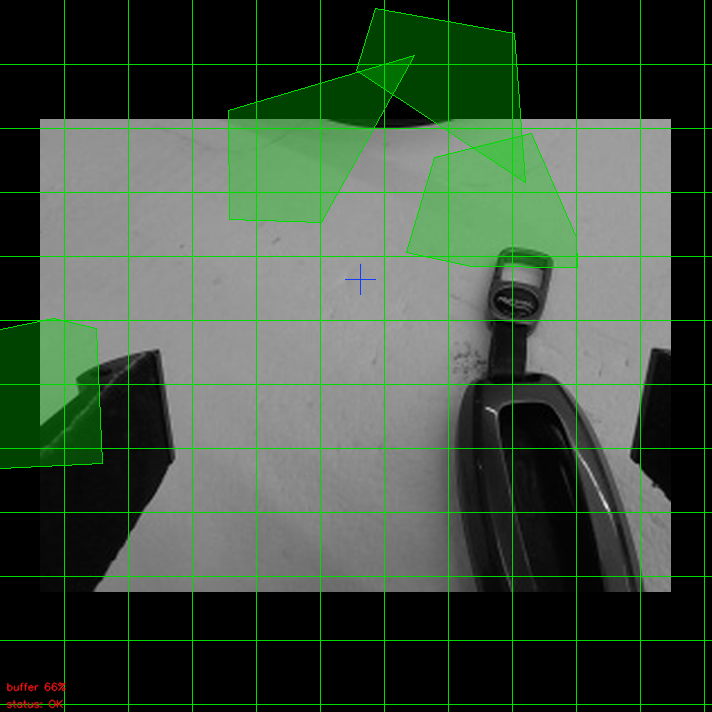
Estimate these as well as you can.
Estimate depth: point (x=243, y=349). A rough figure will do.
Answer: 185 mm
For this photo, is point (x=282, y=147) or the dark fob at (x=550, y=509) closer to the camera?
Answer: The dark fob at (x=550, y=509)
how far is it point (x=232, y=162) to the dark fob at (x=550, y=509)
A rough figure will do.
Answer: 225 mm
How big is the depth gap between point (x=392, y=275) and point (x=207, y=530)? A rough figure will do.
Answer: 54 mm
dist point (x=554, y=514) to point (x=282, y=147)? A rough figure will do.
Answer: 224 mm
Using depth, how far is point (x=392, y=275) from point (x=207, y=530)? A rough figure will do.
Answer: 118 mm
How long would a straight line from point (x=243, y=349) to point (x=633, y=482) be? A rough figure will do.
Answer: 137 mm
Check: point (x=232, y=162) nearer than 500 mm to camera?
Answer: Yes
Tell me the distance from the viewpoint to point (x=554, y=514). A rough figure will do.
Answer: 132 mm
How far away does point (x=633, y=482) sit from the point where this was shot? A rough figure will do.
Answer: 146 mm
